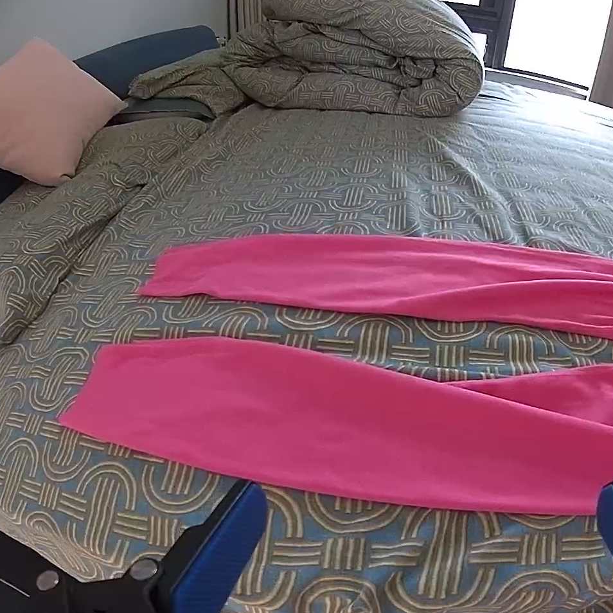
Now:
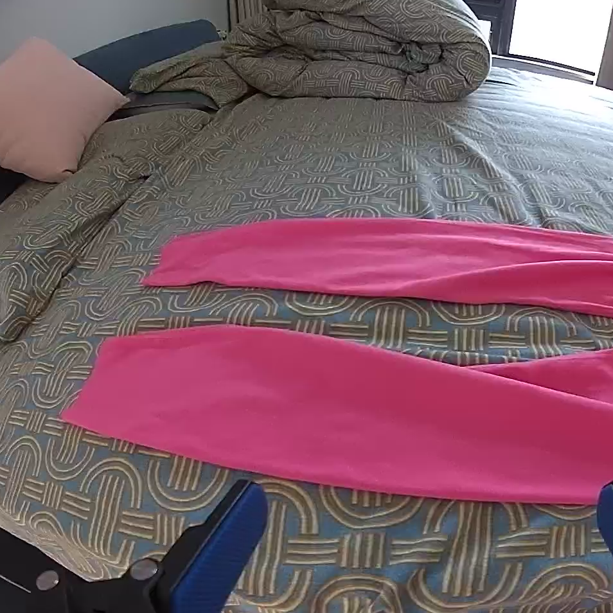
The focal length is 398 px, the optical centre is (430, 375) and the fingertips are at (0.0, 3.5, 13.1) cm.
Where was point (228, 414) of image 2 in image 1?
[220, 423]
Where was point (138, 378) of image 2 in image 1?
[133, 385]
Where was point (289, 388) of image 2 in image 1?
[279, 399]
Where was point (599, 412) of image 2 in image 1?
[570, 427]
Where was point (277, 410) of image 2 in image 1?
[267, 420]
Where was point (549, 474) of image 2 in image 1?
[522, 485]
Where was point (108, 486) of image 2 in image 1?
[103, 488]
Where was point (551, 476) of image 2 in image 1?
[525, 487]
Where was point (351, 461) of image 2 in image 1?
[336, 470]
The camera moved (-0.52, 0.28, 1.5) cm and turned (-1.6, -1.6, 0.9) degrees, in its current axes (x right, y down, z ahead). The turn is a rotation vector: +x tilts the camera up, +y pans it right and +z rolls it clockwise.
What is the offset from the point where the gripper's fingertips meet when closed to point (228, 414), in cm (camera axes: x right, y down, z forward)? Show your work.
In image 1: (220, 423)
Lens distortion: too large to triangulate
Depth by eye ≈ 24.6 cm
Right of the camera ≈ -13.8 cm
Down from the camera ≈ 2.7 cm
From the fingertips = (right, down, depth) - fingertips = (-13.8, 2.7, 24.6) - (0.0, 3.5, 13.1) = (-13.8, -0.8, 11.5) cm
If I closed now, would that point be between the fingertips? no
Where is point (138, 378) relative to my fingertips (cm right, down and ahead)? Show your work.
In image 1: (133, 385)
Lens distortion: too large to triangulate
Depth by eye ≈ 25.7 cm
Right of the camera ≈ -23.5 cm
Down from the camera ≈ 0.2 cm
From the fingertips = (right, down, depth) - fingertips = (-23.5, 0.2, 25.7) - (0.0, 3.5, 13.1) = (-23.5, -3.3, 12.6) cm
If I closed now, would that point be between the fingertips? no
